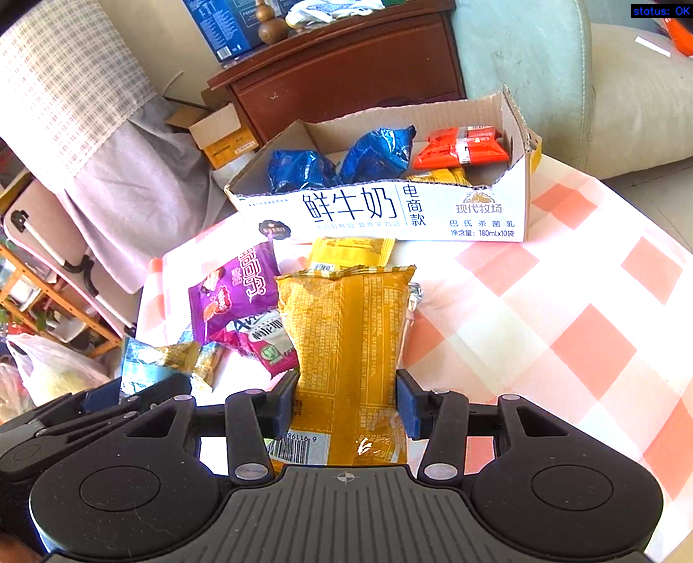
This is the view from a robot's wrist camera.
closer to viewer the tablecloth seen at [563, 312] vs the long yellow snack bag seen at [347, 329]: the long yellow snack bag
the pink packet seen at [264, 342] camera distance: 22.1 centimetres
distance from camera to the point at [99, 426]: 10.8 centimetres
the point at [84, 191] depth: 50.9 centimetres
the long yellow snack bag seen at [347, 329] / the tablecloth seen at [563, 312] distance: 17.9 centimetres
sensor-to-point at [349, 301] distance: 13.4 centimetres
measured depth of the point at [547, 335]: 20.1 centimetres
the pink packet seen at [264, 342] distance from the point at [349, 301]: 10.9 centimetres
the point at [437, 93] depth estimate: 55.6 centimetres
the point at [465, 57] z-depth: 47.8 centimetres
